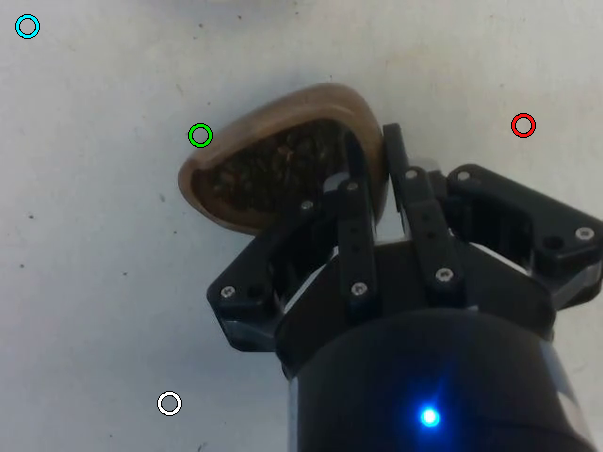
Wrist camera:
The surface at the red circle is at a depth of 30.3 centimeters.
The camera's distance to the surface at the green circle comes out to 32.4 centimeters.
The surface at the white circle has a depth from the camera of 47.5 centimeters.
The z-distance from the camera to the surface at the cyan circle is 29.7 centimeters.
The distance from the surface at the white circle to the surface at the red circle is 34.5 centimeters.
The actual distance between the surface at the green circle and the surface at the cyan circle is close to 10.1 centimeters.
